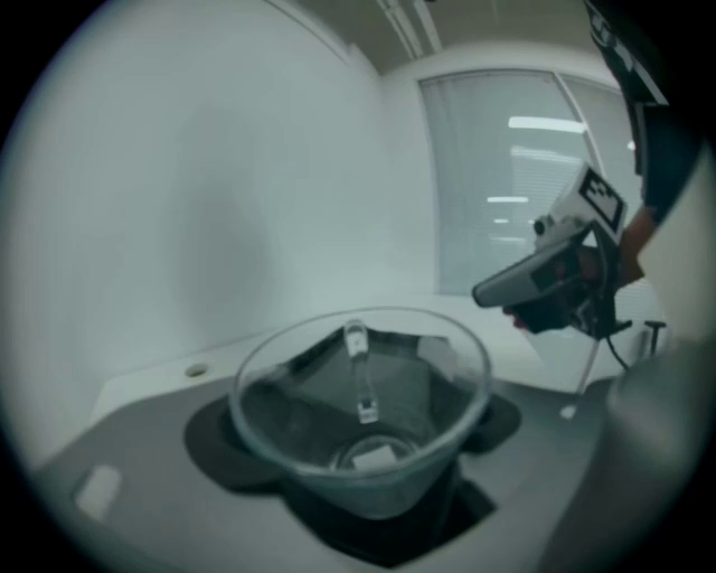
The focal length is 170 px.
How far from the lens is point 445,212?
83.4cm

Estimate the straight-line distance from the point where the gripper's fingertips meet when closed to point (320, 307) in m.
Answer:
0.489

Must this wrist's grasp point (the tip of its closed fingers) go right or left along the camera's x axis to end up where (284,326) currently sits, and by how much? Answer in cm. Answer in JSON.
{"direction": "left", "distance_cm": 22.5}

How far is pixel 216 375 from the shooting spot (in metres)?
0.209

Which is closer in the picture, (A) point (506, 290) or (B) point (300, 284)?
(A) point (506, 290)

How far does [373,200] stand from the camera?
80.4 cm

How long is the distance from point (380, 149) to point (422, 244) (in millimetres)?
631

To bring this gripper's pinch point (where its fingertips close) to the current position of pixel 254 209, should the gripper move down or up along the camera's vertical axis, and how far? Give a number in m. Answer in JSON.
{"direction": "up", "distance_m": 0.245}

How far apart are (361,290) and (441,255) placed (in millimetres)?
497

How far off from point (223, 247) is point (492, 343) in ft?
2.065

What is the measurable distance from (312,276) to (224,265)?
268 millimetres

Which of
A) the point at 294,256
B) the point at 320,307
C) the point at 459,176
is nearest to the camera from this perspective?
the point at 294,256

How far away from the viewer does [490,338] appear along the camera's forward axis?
1.072 ft

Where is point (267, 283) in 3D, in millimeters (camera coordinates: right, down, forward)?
(-239, -9, 411)

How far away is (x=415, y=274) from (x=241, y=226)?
868 mm

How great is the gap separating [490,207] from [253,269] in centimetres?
107.3

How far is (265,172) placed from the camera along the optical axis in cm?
36.2

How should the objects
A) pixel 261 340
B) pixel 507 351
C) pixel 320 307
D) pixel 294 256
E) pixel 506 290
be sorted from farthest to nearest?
pixel 320 307
pixel 294 256
pixel 261 340
pixel 507 351
pixel 506 290

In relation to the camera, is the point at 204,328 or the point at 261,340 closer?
the point at 204,328

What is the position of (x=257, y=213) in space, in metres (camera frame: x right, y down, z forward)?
(-0.253, -0.185, 0.366)

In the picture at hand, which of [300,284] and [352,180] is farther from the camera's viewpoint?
[352,180]

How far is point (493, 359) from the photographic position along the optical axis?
0.243 m

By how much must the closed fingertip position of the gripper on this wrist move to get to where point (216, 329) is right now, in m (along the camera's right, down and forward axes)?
(-0.325, 0.042, 0.194)

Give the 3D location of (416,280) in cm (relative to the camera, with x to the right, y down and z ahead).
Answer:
(33.7, -3.9, 95.4)

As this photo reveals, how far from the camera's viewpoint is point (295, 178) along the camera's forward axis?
441mm

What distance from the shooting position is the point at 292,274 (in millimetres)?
474

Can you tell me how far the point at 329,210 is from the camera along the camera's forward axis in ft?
1.882
